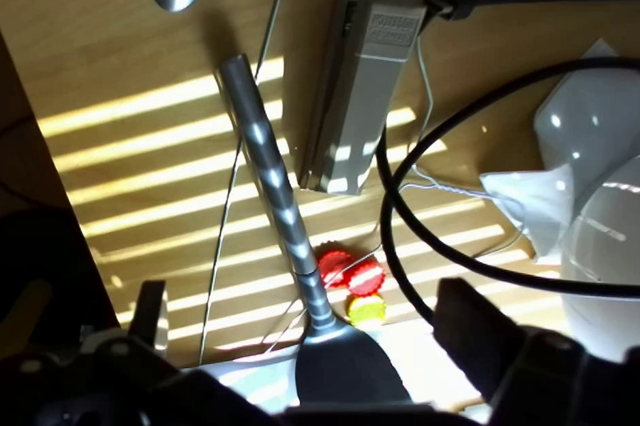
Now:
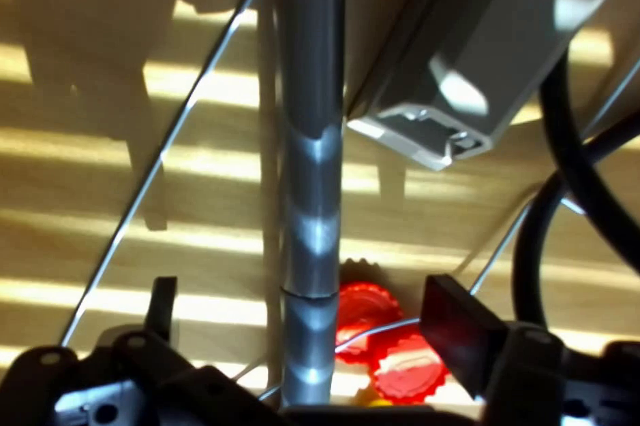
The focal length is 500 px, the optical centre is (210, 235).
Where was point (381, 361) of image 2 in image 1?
[350, 283]
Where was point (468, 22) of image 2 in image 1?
[330, 160]
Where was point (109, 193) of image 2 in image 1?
[205, 252]
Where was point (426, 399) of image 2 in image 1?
[378, 291]
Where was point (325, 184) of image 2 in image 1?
[296, 230]
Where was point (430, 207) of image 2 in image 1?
[351, 208]
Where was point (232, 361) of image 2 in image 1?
[283, 302]
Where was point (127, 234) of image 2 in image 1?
[218, 265]
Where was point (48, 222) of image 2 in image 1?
[183, 272]
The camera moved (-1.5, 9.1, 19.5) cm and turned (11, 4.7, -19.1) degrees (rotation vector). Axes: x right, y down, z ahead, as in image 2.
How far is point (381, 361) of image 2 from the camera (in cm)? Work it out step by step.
Same point in image 1: (350, 283)
Lens distortion: small
Corrected for the turn = (350, 283) rotated by (-11, -4.7, 19.1) degrees = (273, 418)
Parallax in x = 273 - 381 = -108 px
Pixels from centre = 273 - 210 = 63 px
Depth = (focal length * move right - pixels from centre * move ahead) / parallax = (500 * (-1.5) - 63 * 19.5) / (-108) = (-750 - 1228.5) / (-108) = -1978.5 / (-108) = 18.3 cm
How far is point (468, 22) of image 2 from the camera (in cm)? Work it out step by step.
Same point in image 1: (330, 160)
Lens distortion: small
Corrected for the turn = (330, 160) rotated by (-11, -4.7, 19.1) degrees = (289, 291)
Parallax in y = 291 - 22 = 269 px
Pixels from centre = 291 - 235 = 56 px
Depth = (focal length * move down - pixels from centre * move ahead) / parallax = (500 * 9.1 - 56 * 19.5) / 269 = (4550 - 1092) / 269 = 3458 / 269 = 12.9 cm
